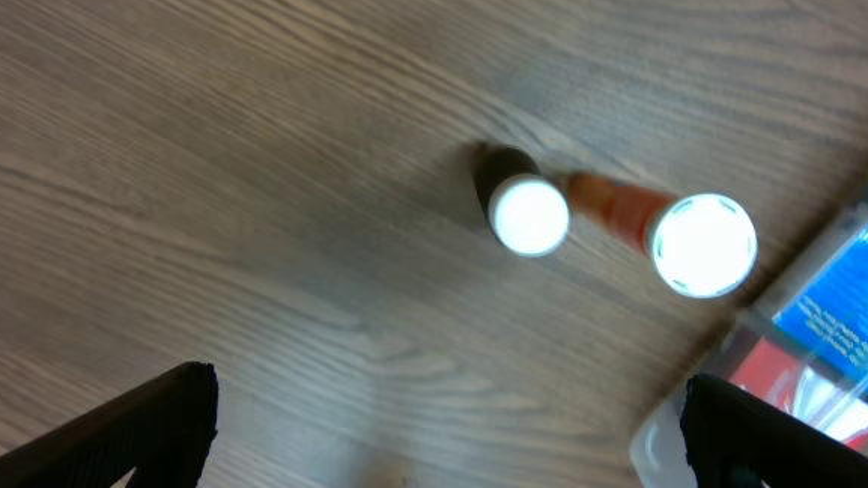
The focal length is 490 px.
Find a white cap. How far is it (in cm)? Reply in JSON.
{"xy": [703, 246], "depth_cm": 16.2}
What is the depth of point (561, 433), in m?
0.327
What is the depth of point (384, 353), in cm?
31.8
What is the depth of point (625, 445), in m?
0.328
